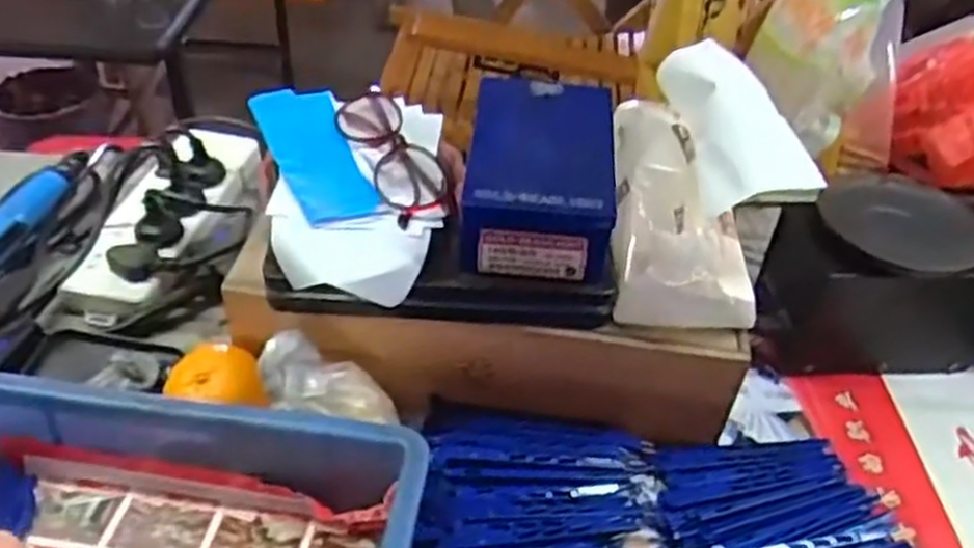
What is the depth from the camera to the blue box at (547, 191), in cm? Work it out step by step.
Edge pixels: (537, 80), (537, 278)
Actual span across the line of sight: about 12.7 cm
Span in pixels = 278 - 80 = 198 px
Focal length: about 830 px
Depth = focal length * actual span / span in pixels = 830 * 12.7 / 198 = 53.2 cm
